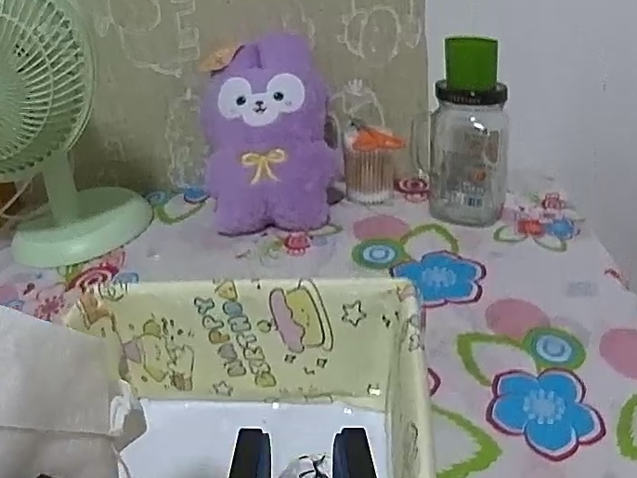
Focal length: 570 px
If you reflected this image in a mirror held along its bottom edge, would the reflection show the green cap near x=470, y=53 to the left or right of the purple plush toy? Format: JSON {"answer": "right"}
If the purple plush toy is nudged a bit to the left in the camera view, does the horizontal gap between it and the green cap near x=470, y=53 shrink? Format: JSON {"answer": "no"}
